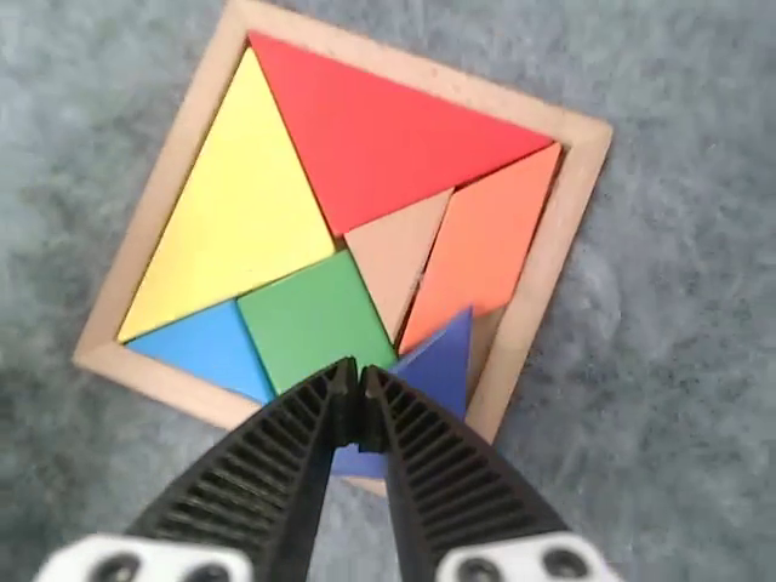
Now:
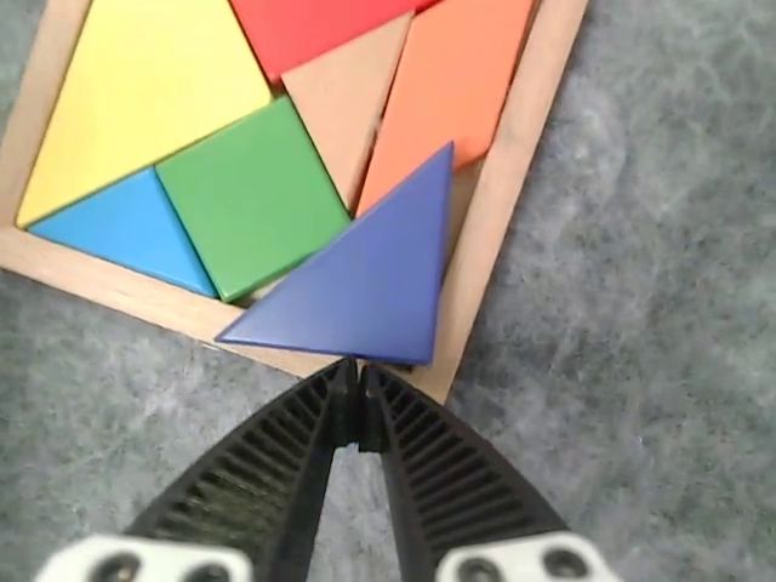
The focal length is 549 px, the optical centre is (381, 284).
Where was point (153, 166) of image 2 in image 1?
[235, 299]
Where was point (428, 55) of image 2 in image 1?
[463, 224]
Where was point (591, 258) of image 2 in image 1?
[591, 391]
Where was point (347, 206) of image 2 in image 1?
[392, 341]
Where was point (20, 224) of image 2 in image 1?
[119, 341]
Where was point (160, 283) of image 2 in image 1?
[233, 395]
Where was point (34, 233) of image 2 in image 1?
[130, 348]
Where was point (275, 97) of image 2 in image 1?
[338, 251]
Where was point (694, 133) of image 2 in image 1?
[677, 295]
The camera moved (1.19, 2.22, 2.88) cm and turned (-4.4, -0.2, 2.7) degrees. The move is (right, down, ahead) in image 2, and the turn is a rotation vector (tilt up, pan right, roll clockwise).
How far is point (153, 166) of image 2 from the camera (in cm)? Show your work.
Same point in image 1: (235, 299)
Lens distortion: small
Corrected for the turn = (235, 299) rotated by (4.4, 0.2, -2.7) degrees = (237, 264)
Parallax in y = 264 − 166 = 98 px
Pixels from centre = 264 − 284 = -20 px
Depth = (focal length × move down − pixels from centre × move ahead) ÷ parallax = (549 × 2.22 − (-20) × 2.88) ÷ 98 = (1218.78 − (-57.6)) ÷ 98 = 1276.38 ÷ 98 = 13.0 cm
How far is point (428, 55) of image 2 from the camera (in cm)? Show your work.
Same point in image 1: (463, 224)
Lens distortion: small
Corrected for the turn = (463, 224) rotated by (4.4, 0.2, -2.7) degrees = (462, 177)
Parallax in y = 177 − 55 = 122 px
Pixels from centre = 177 − 284 = -107 px
Depth = (focal length × move down − pixels from centre × move ahead) ÷ parallax = (549 × 2.22 − (-107) × 2.88) ÷ 122 = (1218.78 − (-308.16)) ÷ 122 = 1526.94 ÷ 122 = 12.5 cm
